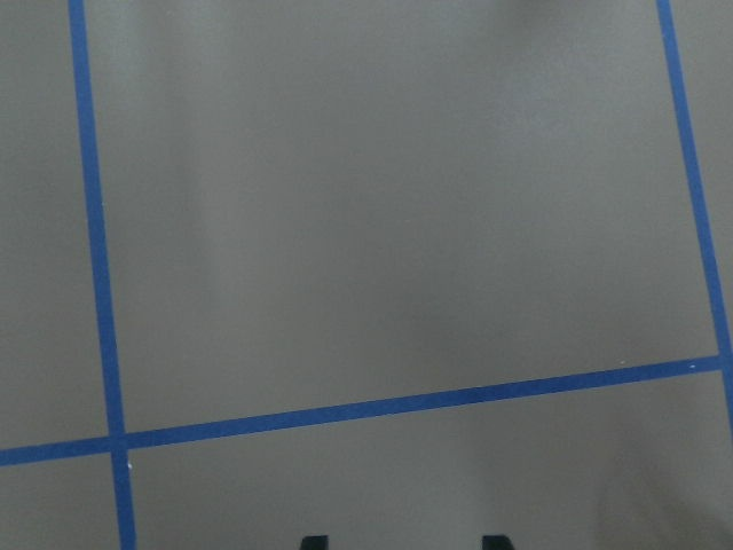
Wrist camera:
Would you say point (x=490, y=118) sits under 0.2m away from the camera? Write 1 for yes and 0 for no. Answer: 0
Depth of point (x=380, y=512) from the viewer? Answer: 0.34m
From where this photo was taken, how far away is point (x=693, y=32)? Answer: 0.37m
